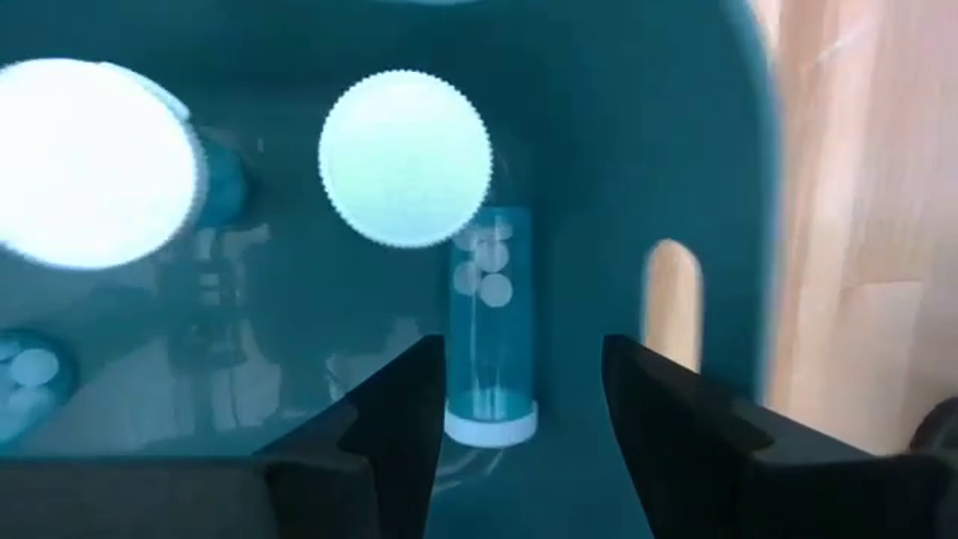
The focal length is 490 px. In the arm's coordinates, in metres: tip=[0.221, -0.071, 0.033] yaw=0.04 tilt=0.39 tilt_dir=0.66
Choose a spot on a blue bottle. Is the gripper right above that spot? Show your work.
Blue bottle: pixel (490, 404)
Going straight down, the gripper lands at: (509, 346)
Gap right in the image ≈ -0.006 m
Gap up in the image ≈ -0.014 m
Image right, in the arm's axes = (cos(yaw), sin(yaw)) = (cos(0.04), sin(0.04)) = (0.999, 0.040)
Image up, in the arm's axes = (-sin(yaw), cos(yaw)) = (-0.040, 0.999)
Move = gap right × image right + gap up × image up = -0.006 × (0.999, 0.040) + (-0.014) × (-0.040, 0.999) = (-0.005, -0.014) m
Target = tip + move = (0.221, -0.071) + (-0.005, -0.014) = (0.216, -0.085) m
Distance to move = √((-0.005)² + (-0.014)²) = 0.015 m
Lined up (within 0.02 m)? 0.015 < 0.02, so yes
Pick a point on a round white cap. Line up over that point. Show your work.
Round white cap: pixel (101, 162)
Going straight down, the gripper lands at: (509, 346)
Gap right in the image ≈ -0.069 m
Gap up in the image ≈ 0.040 m
Image right, in the arm's axes = (cos(yaw), sin(yaw)) = (cos(0.04), sin(0.04)) = (0.999, 0.040)
Image up, in the arm's axes = (-sin(yaw), cos(yaw)) = (-0.040, 0.999)
Move = gap right × image right + gap up × image up = -0.069 × (0.999, 0.040) + 0.040 × (-0.040, 0.999) = (-0.071, 0.037) m
Target = tip + move = (0.221, -0.071) + (-0.071, 0.037) = (0.150, -0.034) m
Distance to move = √((-0.071)² + 0.037²) = 0.080 m
Lined up already (within 0.02 m)? 0.080 ≥ 0.02, so no
